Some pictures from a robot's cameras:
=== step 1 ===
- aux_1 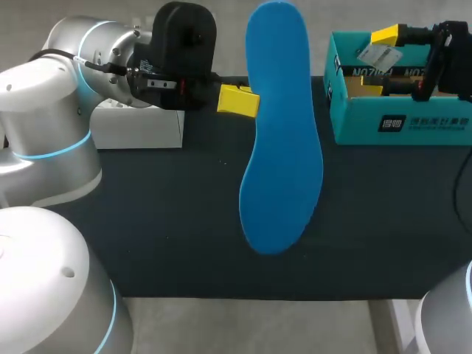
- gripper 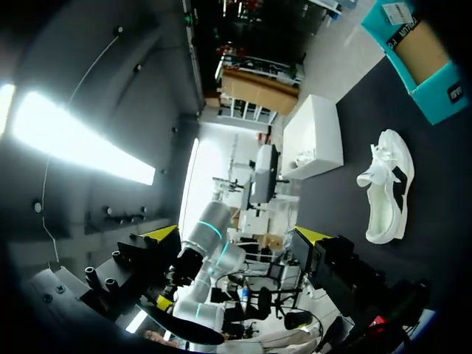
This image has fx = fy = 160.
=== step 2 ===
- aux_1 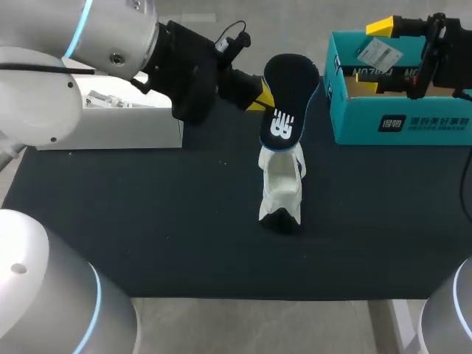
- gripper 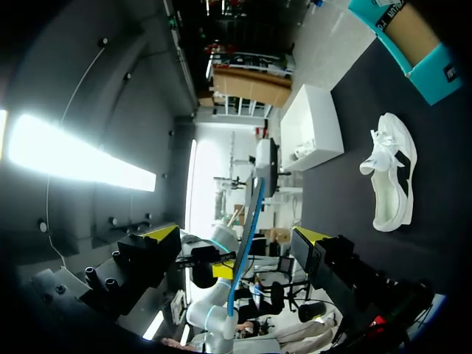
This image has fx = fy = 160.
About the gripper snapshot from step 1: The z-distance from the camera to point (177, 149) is 5.06 metres.
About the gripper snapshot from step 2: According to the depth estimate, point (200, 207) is 4.91 metres from the camera.
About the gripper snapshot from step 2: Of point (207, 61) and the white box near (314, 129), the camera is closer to the white box near (314, 129).
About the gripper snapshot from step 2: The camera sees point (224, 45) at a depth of 2.69 metres.
